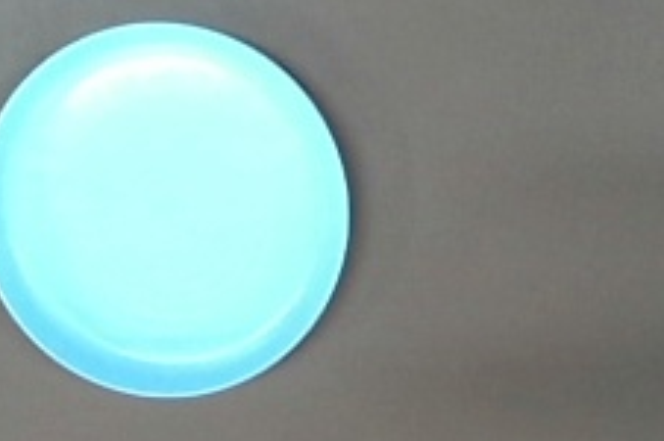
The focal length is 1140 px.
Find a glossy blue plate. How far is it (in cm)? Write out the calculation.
Location: (166, 213)
Edge pixels: (29, 77), (297, 345)
Span in the image = √((297 − 29)² + (345 − 77)²) = 379 px
Physical span ≈ 18.7 cm
Depth = focal length × physical span / span in the image = 1140 × 18.7 / 379 = 56.2 cm
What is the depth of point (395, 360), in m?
0.590
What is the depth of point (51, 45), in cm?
56.3
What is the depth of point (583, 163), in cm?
56.1
